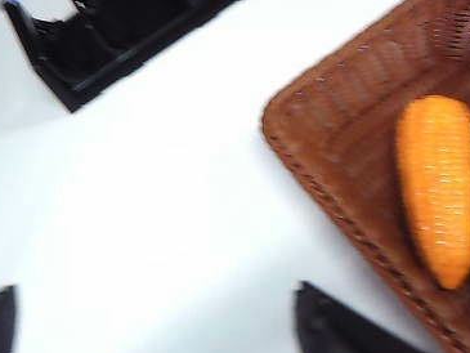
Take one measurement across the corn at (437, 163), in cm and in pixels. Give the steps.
Actual size ≈ 13.5 cm
Edges: (433, 95), (446, 288)
Apparent size = √((446 − 433)² + (288 − 95)²) = 193 px
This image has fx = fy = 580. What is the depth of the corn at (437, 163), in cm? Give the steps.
Depth = focal length × actual size / apparent size = 580 × 13.5 / 193 = 40.6 cm
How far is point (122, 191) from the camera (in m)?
0.559
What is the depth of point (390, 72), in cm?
48.2
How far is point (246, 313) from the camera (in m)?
0.460
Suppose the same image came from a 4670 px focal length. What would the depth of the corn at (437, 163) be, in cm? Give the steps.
Depth = focal length × actual size / apparent size = 4670 × 13.5 / 193 = 326.7 cm
